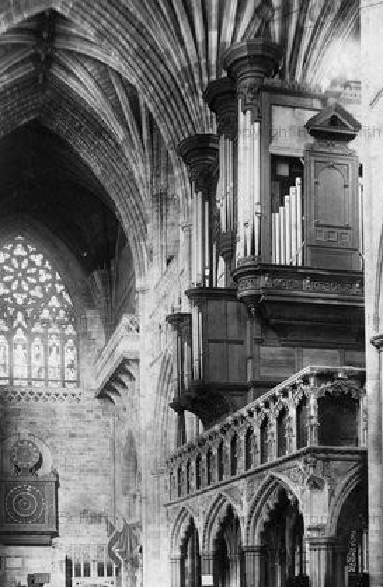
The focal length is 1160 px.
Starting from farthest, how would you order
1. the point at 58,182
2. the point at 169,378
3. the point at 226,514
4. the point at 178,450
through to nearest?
1. the point at 58,182
2. the point at 169,378
3. the point at 178,450
4. the point at 226,514

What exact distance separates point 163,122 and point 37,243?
51.9 ft

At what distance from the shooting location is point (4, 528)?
39135 millimetres

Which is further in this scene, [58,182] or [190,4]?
[58,182]

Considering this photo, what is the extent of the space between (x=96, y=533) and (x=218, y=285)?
17989 mm

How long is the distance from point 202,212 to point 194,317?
12.5 feet

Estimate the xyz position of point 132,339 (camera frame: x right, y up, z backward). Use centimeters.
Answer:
(-179, -140, -3508)

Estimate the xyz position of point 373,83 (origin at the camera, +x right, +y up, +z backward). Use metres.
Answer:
(2.51, 2.90, -16.11)

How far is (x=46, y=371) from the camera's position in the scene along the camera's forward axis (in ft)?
140

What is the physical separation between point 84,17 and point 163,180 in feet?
19.7

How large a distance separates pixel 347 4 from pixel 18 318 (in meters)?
21.5

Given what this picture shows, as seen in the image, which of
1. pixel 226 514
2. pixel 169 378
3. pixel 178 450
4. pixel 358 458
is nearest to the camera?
pixel 358 458

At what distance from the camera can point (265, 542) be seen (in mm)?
19404

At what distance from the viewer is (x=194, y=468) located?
23.5m

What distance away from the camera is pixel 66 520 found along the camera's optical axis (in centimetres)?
4036

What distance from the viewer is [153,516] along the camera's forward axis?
1285 inches

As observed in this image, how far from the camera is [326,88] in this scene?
970 inches

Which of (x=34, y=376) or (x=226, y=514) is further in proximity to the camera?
(x=34, y=376)

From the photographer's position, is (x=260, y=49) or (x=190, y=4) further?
(x=190, y=4)

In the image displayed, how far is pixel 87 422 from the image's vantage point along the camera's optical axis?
4169 cm

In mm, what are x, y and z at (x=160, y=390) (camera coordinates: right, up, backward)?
(-873, -2737, -32718)

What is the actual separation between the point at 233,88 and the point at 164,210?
10.4 m

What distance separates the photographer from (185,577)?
25.3 m
